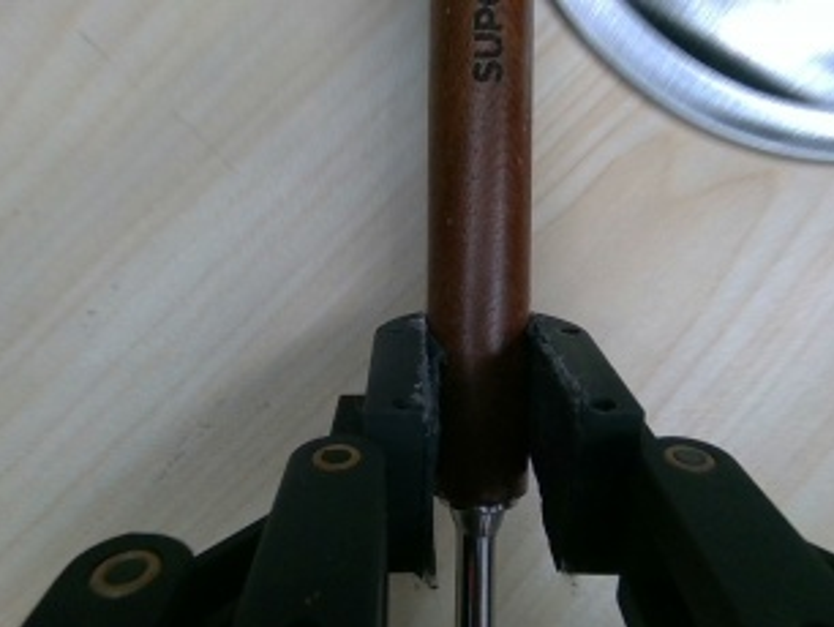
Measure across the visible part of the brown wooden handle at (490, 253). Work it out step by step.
True size ~ 1.6 cm
Edge pixels: (429, 253), (530, 253)
Size in the image = 530 - 429 = 101 px
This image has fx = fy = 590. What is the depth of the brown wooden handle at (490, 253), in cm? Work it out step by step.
Depth = focal length * true size / size in the image = 590 * 1.6 / 101 = 9.3 cm
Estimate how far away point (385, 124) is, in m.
0.124
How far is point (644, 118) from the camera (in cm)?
12.5
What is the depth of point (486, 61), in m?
0.091
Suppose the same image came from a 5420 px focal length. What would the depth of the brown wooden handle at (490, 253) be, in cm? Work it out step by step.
Depth = focal length * true size / size in the image = 5420 * 1.6 / 101 = 85.9 cm
